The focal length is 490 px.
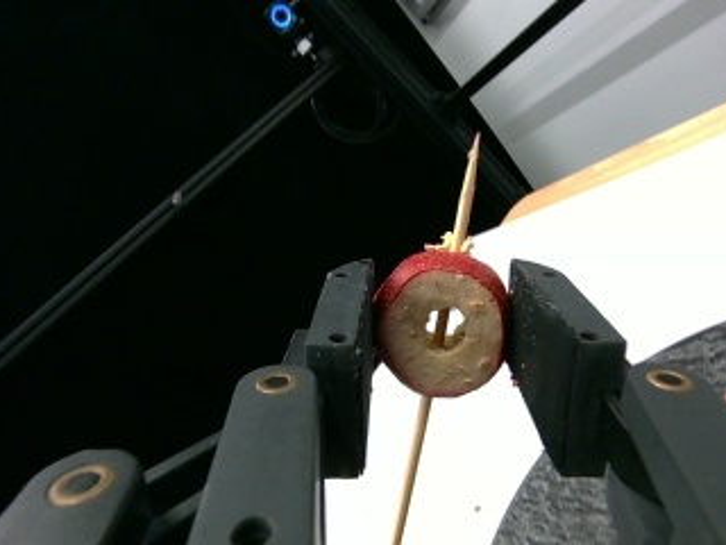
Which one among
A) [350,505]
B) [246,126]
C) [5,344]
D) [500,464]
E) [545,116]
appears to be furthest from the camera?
[545,116]

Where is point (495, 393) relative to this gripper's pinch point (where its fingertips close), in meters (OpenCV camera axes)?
(0.070, 0.073, 0.205)

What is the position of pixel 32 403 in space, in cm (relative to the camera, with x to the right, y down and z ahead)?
(-64.5, 25.6, 101.2)

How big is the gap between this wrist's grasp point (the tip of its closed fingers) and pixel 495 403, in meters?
0.222

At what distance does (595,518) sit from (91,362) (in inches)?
43.62

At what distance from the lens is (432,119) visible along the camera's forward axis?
1.398 meters

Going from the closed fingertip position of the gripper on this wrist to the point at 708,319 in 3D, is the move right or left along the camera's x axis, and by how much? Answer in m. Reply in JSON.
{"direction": "right", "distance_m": 0.146}

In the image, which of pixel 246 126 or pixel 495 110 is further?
pixel 495 110

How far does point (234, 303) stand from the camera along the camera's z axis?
4.035 ft

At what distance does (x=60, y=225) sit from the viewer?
1.079 meters

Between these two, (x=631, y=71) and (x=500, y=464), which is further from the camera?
(x=631, y=71)

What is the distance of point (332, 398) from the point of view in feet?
0.249

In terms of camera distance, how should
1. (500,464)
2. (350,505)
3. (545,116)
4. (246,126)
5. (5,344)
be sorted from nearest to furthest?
(500,464), (350,505), (5,344), (246,126), (545,116)

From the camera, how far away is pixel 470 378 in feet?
0.325

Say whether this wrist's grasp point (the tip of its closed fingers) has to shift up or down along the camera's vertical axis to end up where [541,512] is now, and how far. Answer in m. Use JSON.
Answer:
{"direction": "down", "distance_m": 0.089}

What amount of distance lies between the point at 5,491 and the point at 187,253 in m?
0.571

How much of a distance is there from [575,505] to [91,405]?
110.1 cm

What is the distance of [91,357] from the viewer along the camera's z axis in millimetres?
1069

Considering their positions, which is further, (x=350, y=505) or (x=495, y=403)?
(x=350, y=505)

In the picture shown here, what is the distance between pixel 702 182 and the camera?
30.4cm

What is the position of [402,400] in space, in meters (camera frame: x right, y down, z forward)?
(0.035, 0.110, 0.423)

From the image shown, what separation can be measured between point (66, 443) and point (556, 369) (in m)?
1.187

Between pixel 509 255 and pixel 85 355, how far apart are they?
37.31 inches

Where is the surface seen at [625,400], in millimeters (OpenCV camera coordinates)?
(37, 18, 67)

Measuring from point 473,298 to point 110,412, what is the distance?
1158 millimetres

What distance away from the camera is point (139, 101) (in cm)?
119.5

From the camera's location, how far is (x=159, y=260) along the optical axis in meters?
1.159
